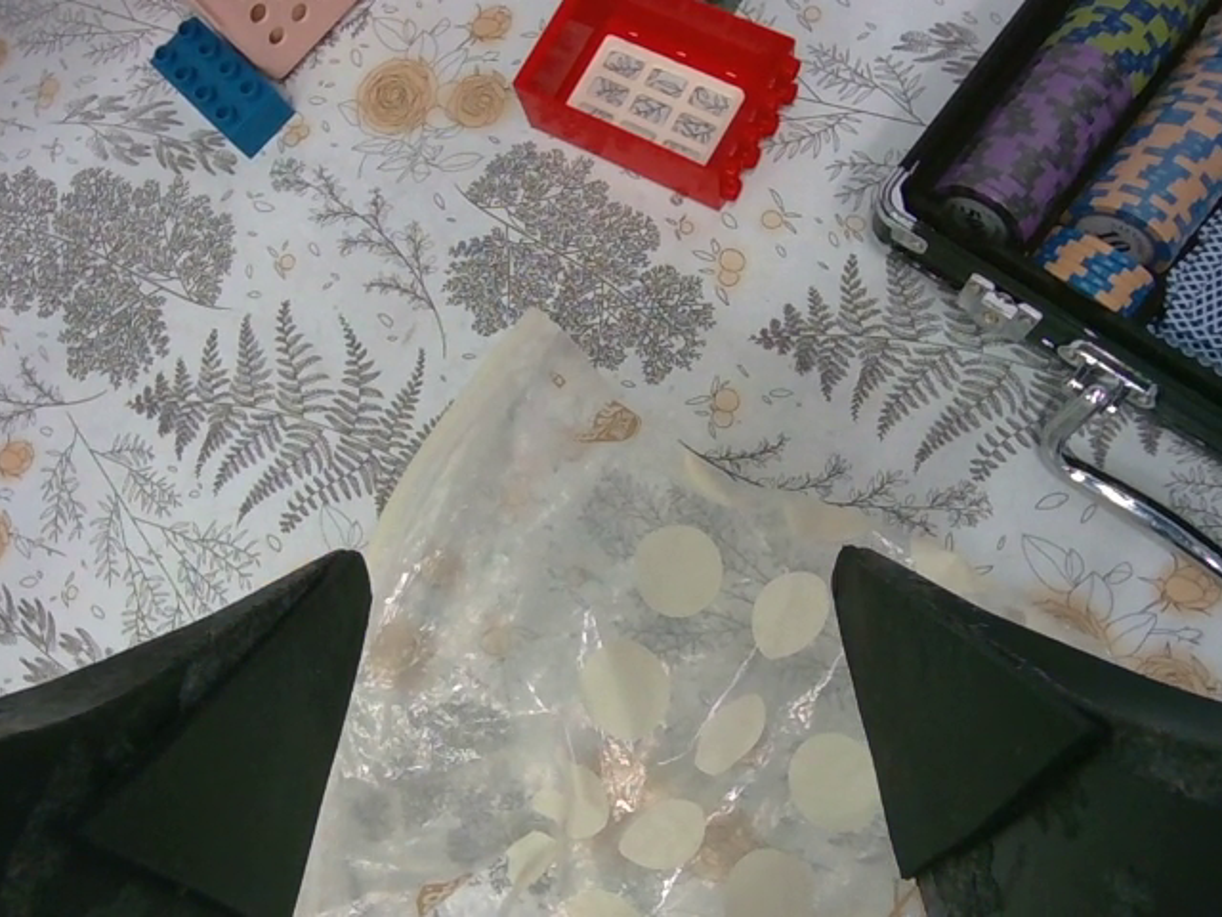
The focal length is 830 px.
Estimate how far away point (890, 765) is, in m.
0.12
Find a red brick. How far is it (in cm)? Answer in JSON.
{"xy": [655, 94], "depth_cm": 36.0}
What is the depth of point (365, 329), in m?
0.37
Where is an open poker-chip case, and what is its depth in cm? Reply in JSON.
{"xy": [1161, 383], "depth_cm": 27.5}
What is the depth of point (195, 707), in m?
0.09
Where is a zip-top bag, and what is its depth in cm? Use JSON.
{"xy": [644, 765], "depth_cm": 24.7}
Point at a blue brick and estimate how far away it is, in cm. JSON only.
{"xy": [222, 79], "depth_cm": 37.8}
